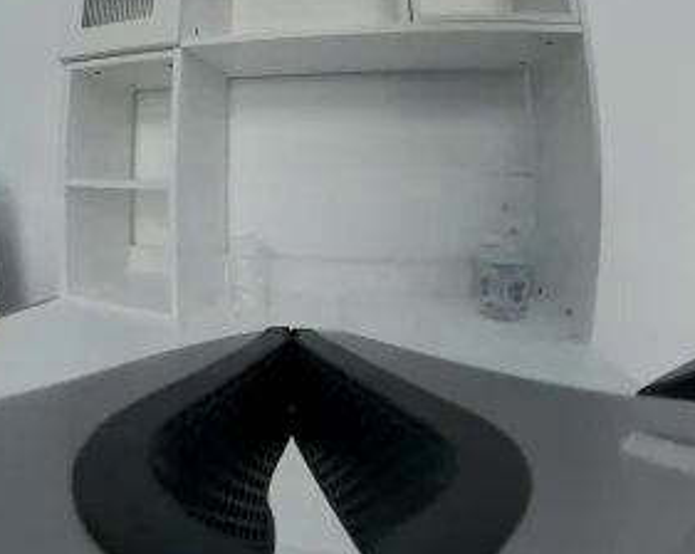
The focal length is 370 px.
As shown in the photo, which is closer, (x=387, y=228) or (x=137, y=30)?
(x=137, y=30)

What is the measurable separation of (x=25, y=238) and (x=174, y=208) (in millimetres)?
751

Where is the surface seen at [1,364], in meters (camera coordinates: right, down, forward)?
(-0.472, 0.163, 0.414)

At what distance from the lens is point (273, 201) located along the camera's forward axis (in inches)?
31.91

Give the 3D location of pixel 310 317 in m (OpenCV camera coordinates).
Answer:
(-0.069, 0.079, 0.726)

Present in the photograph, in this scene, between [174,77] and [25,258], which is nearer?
[174,77]

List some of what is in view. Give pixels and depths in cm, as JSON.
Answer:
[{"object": "white desk", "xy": [70, 335], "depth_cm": 53.9}]

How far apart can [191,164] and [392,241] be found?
1.462 ft

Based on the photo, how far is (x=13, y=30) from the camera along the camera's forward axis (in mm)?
713

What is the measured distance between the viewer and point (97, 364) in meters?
0.48

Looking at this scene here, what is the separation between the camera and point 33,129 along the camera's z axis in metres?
0.80

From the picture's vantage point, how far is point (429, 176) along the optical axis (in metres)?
0.77

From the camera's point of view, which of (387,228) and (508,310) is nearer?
(508,310)

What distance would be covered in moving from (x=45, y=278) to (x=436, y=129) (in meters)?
1.16

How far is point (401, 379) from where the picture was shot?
0.264ft

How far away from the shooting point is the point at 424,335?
0.66 metres

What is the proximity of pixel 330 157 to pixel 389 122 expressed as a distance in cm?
14.9

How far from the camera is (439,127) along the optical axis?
2.436ft
